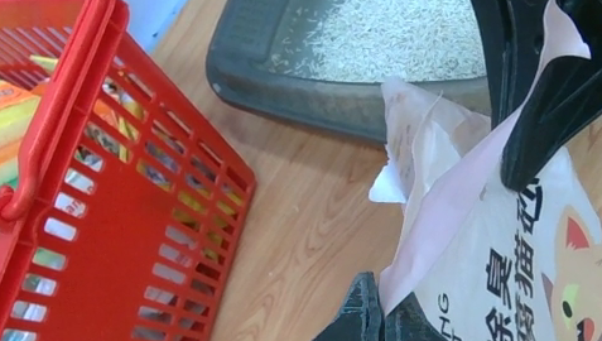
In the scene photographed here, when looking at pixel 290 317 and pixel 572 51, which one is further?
pixel 290 317

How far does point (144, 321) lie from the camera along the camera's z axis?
416mm

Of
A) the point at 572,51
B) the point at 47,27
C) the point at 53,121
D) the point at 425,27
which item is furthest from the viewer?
the point at 425,27

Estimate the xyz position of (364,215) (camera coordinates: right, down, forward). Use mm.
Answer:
(57, 40, 481)

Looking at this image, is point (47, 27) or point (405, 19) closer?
point (47, 27)

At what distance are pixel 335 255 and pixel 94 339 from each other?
199 mm

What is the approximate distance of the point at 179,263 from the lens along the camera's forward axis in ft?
1.473

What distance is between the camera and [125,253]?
39.3 cm

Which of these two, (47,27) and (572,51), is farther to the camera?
(47,27)

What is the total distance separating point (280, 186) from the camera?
1.754ft

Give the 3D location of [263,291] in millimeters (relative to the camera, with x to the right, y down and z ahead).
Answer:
(-33, 110, 498)

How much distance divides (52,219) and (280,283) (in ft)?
0.690

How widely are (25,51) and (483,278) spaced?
0.407 meters

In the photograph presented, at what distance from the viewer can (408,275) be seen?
0.423 feet

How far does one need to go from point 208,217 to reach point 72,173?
14.2 centimetres

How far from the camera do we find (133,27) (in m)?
0.712

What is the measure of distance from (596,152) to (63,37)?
1.323 feet

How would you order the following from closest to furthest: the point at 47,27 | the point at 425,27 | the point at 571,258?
the point at 571,258 < the point at 47,27 < the point at 425,27

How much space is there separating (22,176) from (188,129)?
0.152 m

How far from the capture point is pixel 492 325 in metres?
0.183

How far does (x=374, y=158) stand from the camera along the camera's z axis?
0.500 meters

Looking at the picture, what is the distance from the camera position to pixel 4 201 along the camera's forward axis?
30.2 cm

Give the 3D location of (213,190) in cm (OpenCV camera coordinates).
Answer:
(-7.1, 1.8, 47.6)
